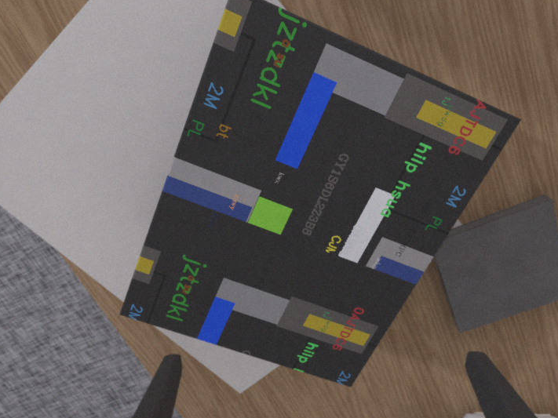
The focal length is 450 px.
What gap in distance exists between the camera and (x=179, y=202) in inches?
8.22

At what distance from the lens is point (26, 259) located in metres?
0.998

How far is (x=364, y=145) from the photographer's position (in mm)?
200

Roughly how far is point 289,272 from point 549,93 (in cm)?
19.8

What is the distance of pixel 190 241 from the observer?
21.7 cm

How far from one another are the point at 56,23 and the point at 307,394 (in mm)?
320

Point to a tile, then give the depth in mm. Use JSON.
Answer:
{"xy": [501, 263], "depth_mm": 314}

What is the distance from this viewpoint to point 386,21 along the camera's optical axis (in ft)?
0.848

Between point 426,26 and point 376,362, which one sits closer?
point 426,26

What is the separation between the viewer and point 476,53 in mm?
267

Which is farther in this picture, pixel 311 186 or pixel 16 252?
pixel 16 252

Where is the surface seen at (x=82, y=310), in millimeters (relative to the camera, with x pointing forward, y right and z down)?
(1056, -458, 238)

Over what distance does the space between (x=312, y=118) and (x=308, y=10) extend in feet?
0.312

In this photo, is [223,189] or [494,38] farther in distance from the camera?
[494,38]

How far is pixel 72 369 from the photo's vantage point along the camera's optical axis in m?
1.126

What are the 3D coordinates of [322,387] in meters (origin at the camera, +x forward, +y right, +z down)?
(0.369, 0.035, 0.145)

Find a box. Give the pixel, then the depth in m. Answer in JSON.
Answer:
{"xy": [307, 194], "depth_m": 0.208}

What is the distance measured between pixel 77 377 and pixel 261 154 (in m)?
1.152

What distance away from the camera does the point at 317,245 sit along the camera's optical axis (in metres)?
0.219
